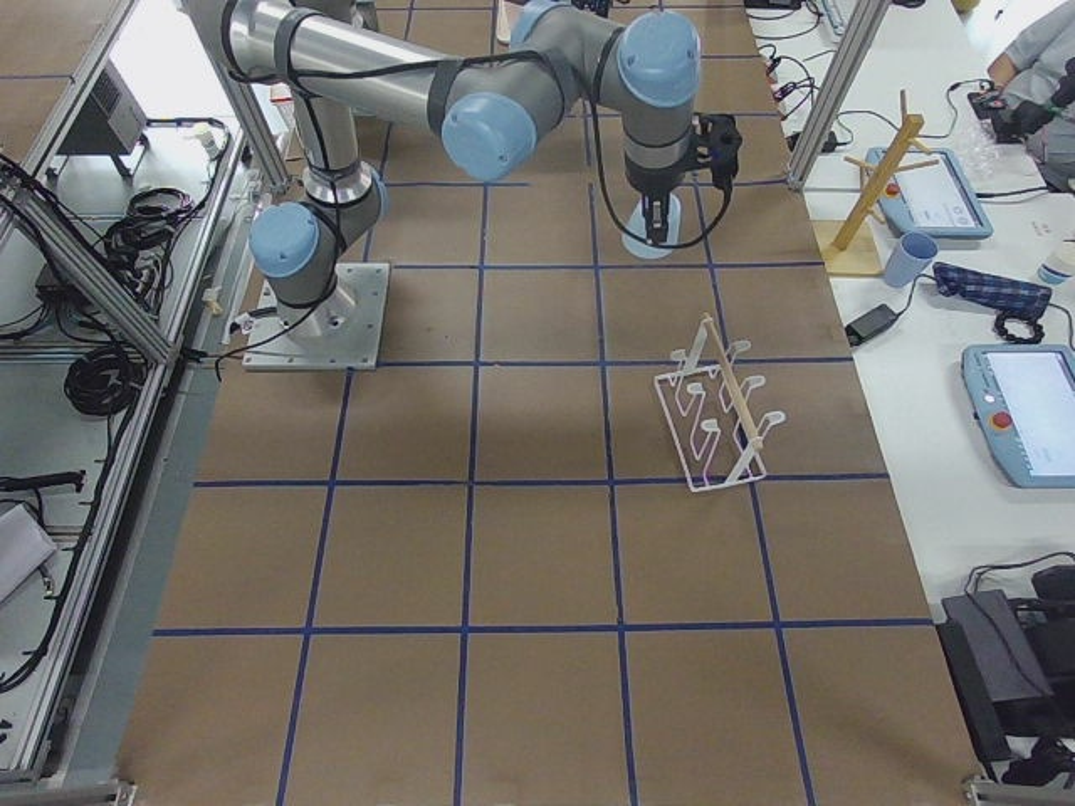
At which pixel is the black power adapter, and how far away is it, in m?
(857, 329), 1.280 m
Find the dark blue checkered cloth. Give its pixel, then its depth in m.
(971, 286), 1.306 m
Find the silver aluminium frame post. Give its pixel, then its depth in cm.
(860, 34), 110.1 cm
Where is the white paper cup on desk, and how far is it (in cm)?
(1048, 274), 133.2 cm
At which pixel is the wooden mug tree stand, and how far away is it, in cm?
(849, 244), 139.4 cm
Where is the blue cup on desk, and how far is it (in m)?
(909, 257), 1.290 m
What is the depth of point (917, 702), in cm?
88.9
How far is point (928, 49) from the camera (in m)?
1.80
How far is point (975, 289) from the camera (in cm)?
130.5
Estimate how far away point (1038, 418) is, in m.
1.17
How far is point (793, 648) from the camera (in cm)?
92.8
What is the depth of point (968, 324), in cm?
130.8
